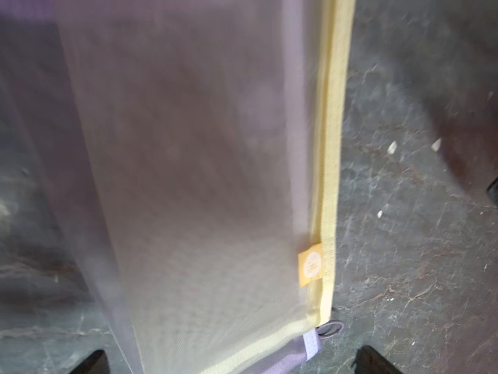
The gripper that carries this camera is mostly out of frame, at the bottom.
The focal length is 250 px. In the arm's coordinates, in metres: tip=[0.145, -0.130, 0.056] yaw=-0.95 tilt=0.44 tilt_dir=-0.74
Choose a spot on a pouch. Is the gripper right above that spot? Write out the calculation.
Pouch: at (207, 209)
Spot straight below the gripper: (196, 286)
Offset right in the picture: about 0.008 m
Offset up in the picture: about 0.040 m
Picture right, in the arm's axes = (cos(yaw), sin(yaw)) = (cos(-0.95), sin(-0.95)) = (0.582, -0.813)
Picture up, in the arm's axes = (-sin(yaw), cos(yaw)) = (0.813, 0.582)
Move = offset right * picture right + offset up * picture up = 0.008 * (0.582, -0.813) + 0.040 * (0.813, 0.582) = (0.037, 0.017) m
Goal = tip + move = (0.145, -0.130) + (0.037, 0.017) = (0.182, -0.113) m
Distance to move = sqrt(0.037^2 + 0.017^2) = 0.041 m
Lined up (within 0.02 m)? 0.041 >= 0.02, so no
